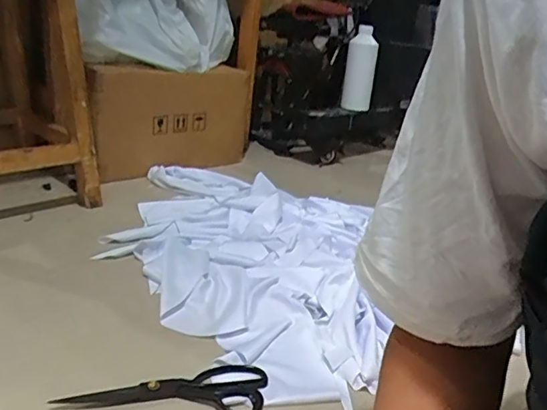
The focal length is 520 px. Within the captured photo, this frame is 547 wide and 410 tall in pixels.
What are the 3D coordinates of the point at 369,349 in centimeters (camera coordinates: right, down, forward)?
(12.1, 18.2, 65.9)

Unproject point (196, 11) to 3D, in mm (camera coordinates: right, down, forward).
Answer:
(-178, -446, 1210)

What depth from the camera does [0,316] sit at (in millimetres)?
653

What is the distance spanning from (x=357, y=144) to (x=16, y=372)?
3.883 feet

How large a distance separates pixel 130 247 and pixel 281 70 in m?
0.92

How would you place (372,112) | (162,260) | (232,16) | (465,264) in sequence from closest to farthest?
(465,264), (162,260), (232,16), (372,112)

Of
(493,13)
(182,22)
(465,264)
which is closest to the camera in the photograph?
(493,13)

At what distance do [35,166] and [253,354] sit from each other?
54.2cm

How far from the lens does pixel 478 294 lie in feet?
1.06

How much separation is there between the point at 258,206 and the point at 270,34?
0.75 m

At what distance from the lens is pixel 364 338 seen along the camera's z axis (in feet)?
2.24

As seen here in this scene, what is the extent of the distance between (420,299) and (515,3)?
0.19m

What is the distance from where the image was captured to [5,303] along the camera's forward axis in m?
0.68

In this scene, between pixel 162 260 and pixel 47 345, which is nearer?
pixel 47 345

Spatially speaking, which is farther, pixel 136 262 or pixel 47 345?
pixel 136 262

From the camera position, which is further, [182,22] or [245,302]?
[182,22]

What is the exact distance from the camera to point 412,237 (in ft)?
1.10

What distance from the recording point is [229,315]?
2.313ft

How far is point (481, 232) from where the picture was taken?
0.29m

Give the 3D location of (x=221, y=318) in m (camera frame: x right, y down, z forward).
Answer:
(-0.070, 0.152, 0.703)

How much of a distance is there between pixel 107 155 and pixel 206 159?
1.065 feet

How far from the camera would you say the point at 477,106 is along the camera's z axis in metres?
0.27

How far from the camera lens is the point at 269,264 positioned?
2.646 feet
